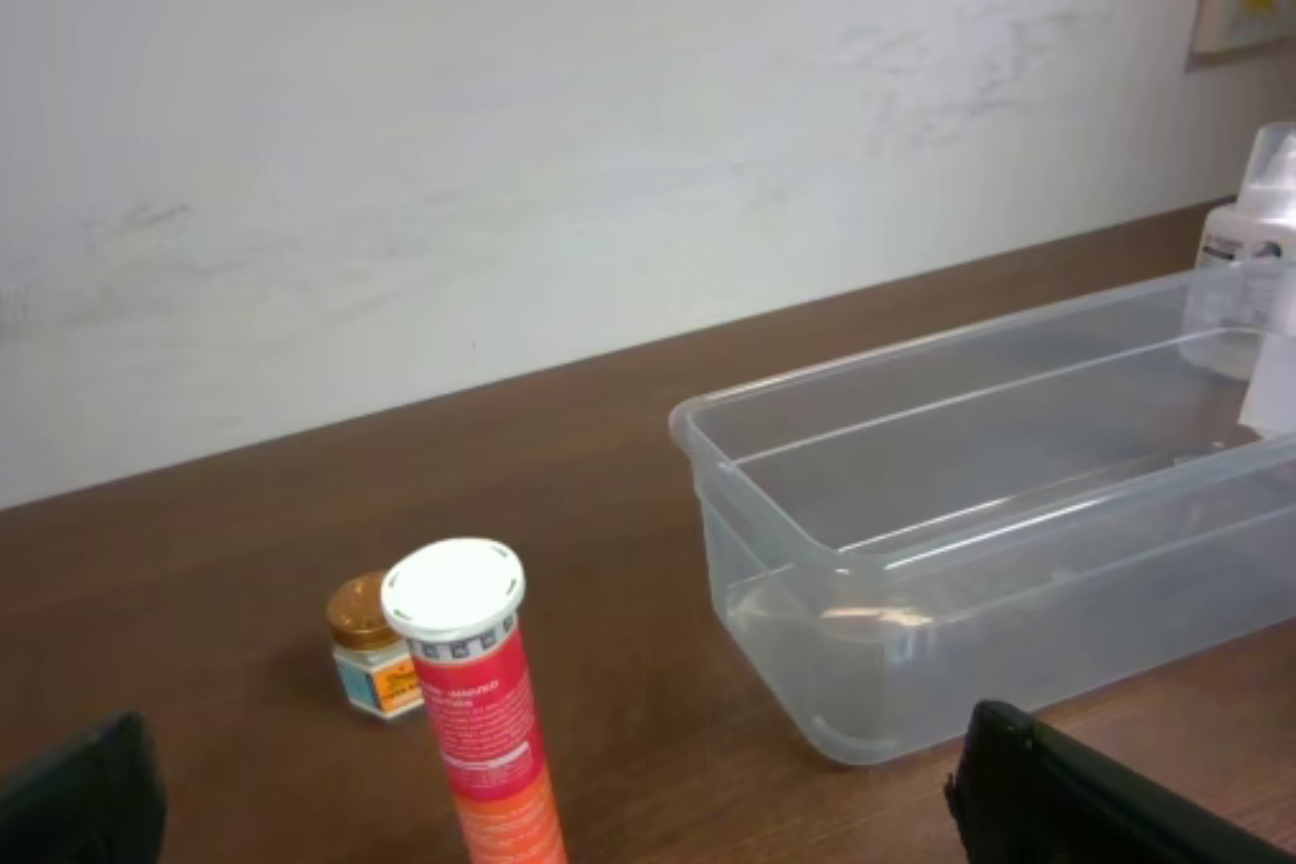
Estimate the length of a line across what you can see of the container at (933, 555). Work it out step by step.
Actual size ≈ 15.8 cm
Edge pixels: (1011, 316), (1106, 682)
Apparent size = √((1106 - 1011)² + (682 - 316)²) = 378 px
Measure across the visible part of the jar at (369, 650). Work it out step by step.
Actual size ≈ 5.9 cm
Edge pixels: (347, 583), (392, 718)
Apparent size = √((392 - 347)² + (718 - 583)²) = 142 px
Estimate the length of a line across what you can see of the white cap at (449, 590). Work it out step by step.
Actual size ≈ 3.1 cm
Edge pixels: (385, 603), (522, 576)
Apparent size = √((522 - 385)² + (603 - 576)²) = 140 px
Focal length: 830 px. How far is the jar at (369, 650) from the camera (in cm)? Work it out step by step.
Distance from the camera = focal length · actual size / apparent size = 830 · 5.9 / 142 = 34.5 cm
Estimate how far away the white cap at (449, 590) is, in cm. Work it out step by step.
Distance from the camera = focal length · actual size / apparent size = 830 · 3.1 / 140 = 18.4 cm
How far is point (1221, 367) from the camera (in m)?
0.41
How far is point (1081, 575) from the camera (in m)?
0.26
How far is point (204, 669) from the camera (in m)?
0.40
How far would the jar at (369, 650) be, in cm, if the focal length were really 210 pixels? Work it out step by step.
Distance from the camera = focal length · actual size / apparent size = 210 · 5.9 / 142 = 8.7 cm
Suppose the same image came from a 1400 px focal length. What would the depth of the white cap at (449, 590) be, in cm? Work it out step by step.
Distance from the camera = focal length · actual size / apparent size = 1400 · 3.1 / 140 = 31.0 cm
